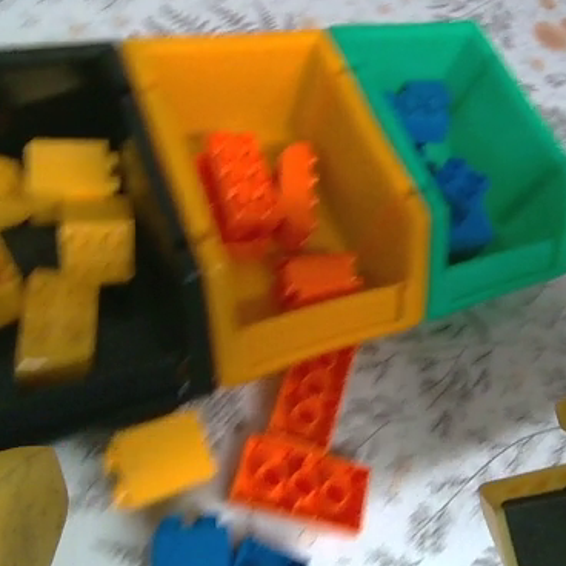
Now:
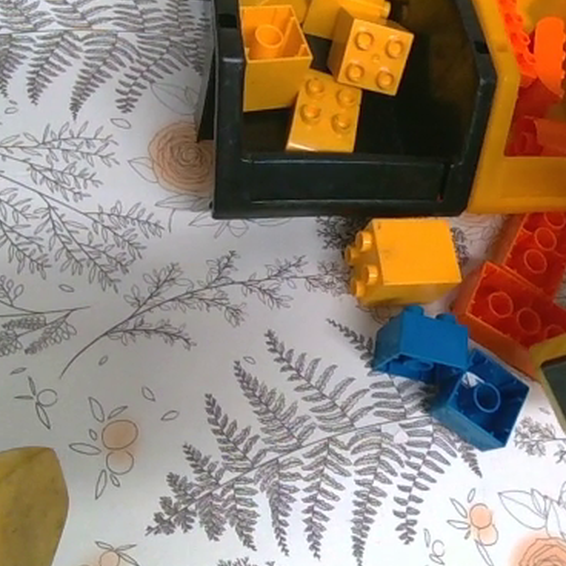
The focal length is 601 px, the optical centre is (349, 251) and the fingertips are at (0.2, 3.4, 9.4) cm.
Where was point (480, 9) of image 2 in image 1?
[179, 198]
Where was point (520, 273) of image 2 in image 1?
[291, 432]
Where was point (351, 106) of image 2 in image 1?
[83, 307]
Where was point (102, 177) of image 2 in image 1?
out of view
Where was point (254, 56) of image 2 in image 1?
out of view
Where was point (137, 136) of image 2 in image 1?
out of view
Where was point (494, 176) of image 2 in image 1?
[237, 350]
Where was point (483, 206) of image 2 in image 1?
[237, 378]
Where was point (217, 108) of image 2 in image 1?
out of view
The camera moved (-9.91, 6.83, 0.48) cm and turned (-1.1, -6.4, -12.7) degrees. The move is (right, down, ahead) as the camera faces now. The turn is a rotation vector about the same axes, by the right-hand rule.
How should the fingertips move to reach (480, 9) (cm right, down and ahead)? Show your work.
In image 1: (179, 198)
Lens distortion: small
Without the rotation = (179, 198) rotated by (1.1, 6.4, 12.7) degrees = (265, 160)
Parallax in x = 265 - 480 = -215 px
Pixels from centre = 265 - 349 = -84 px
Depth = (focal length * move right - pixels from centre * move ahead) / parallax = (601 * (-9.91) - (-84) * 0.48) / (-215) = (-5955.91 - (-40.32)) / (-215) = -5915.59 / (-215) = 27.5 cm
Right of the camera = (x - centre x) * depth / focal length = (480 - 349) * 27.5 / 601 = 6.0 cm
Down from the camera = (y - centre y) * depth / focal length = (9 - 251) * 27.5 / 601 = -11.1 cm
Offset = (right, down, depth) - fingertips = (6.0, -11.1, 27.5) - (0.2, 3.4, 9.4) = (5.8, -14.5, 18.1) cm
If I closed now, would that point be between the fingertips? no
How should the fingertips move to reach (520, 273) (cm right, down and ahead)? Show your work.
In image 1: (291, 432)
Lens distortion: small
Without the rotation = (291, 432) rotated by (1.1, 6.4, 12.7) degrees = (321, 409)
Parallax in x = 321 - 520 = -199 px
Pixels from centre = 321 - 349 = -28 px
Depth = (focal length * move right - pixels from centre * move ahead) / parallax = (601 * (-9.91) - (-28) * 0.48) / (-199) = (-5955.91 - (-13.44)) / (-199) = -5942.47 / (-199) = 29.9 cm
Right of the camera = (x - centre x) * depth / focal length = (520 - 349) * 29.9 / 601 = 8.5 cm
Down from the camera = (y - centre y) * depth / focal length = (273 - 251) * 29.9 / 601 = 1.1 cm
Offset = (right, down, depth) - fingertips = (8.5, 1.1, 29.9) - (0.2, 3.4, 9.4) = (8.3, -2.3, 20.5) cm
If I closed now, would that point be between the fingertips? no
